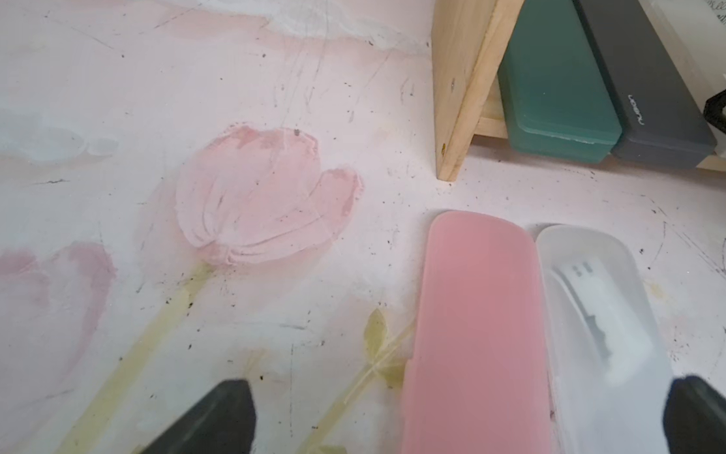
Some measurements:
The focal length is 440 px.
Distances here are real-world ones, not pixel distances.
### Say how far the spot at pixel (481, 412) is from the spot at pixel (95, 212).
Around 0.239 metres.

### Identify whichever of the spot at pixel (481, 412) and the spot at pixel (95, 212) lies farther from the camera.
The spot at pixel (95, 212), it's more distant.

### Tell me: the spot at pixel (672, 453) or the spot at pixel (467, 342), which is nearer the camera?
The spot at pixel (672, 453) is closer.

### Determine whether the spot at pixel (412, 366) or the spot at pixel (127, 226) is closer to the camera.
It looks like the spot at pixel (412, 366) is nearer.

### What depth does the camera see the spot at pixel (186, 381) at?
Estimated at 0.249 metres.

### Based on this photo, what's the distance between the spot at pixel (412, 366) and the spot at pixel (186, 381)?
0.109 metres

### how far between the spot at pixel (467, 342) and the spot at pixel (127, 226)
0.203 metres or so.

